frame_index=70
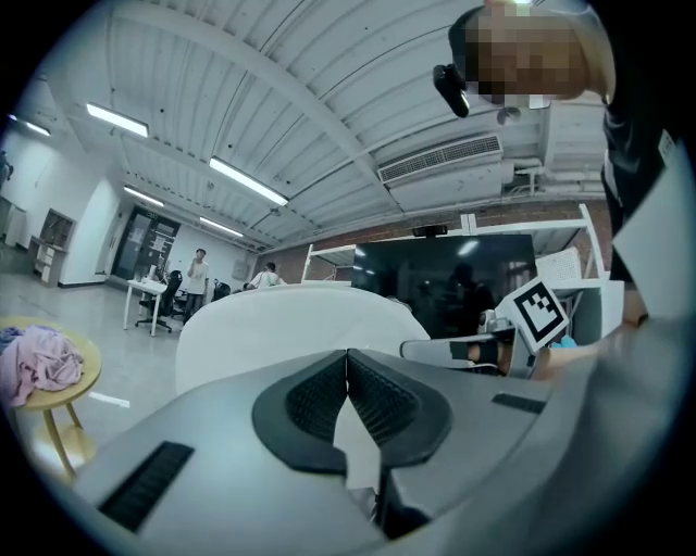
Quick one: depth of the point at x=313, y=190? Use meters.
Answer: The point at x=313, y=190 sits 2.48 m from the camera.
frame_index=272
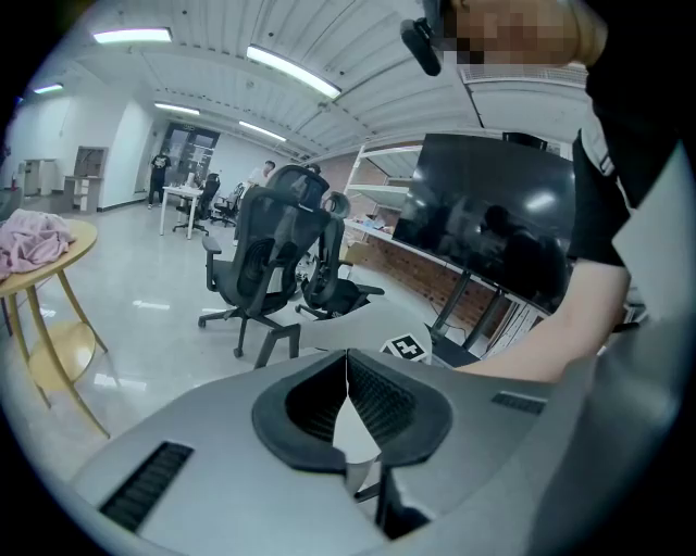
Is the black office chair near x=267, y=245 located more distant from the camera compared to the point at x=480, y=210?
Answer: Yes.
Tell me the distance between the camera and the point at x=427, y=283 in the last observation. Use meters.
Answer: In camera coordinates, the point at x=427, y=283 in the last observation has a depth of 1.67 m.
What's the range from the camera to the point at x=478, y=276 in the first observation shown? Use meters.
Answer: The point at x=478, y=276 in the first observation shown lies at roughly 0.79 m from the camera.
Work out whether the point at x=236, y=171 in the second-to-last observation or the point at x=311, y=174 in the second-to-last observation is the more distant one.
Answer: From the camera's viewpoint, the farther of the point at x=236, y=171 in the second-to-last observation and the point at x=311, y=174 in the second-to-last observation is the point at x=311, y=174 in the second-to-last observation.
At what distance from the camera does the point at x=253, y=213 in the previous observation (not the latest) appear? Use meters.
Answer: Seen from the camera, the point at x=253, y=213 in the previous observation (not the latest) lies at a depth of 3.45 m.
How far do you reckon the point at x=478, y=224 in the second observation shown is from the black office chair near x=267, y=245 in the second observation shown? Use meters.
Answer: The estimated distance from the black office chair near x=267, y=245 in the second observation shown to the point at x=478, y=224 in the second observation shown is 1.04 m.
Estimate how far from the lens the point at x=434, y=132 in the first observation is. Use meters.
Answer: The point at x=434, y=132 in the first observation is at a depth of 1.21 m.
